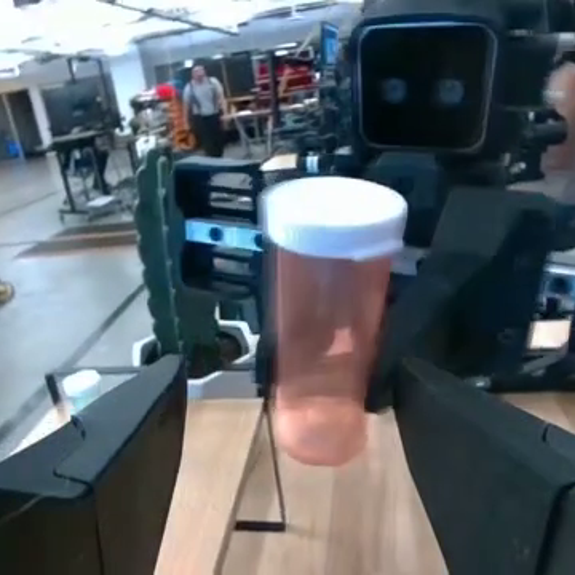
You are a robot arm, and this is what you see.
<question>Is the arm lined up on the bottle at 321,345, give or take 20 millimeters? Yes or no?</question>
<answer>Yes</answer>
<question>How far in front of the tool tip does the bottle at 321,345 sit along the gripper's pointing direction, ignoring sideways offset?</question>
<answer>About 0.2 inches</answer>
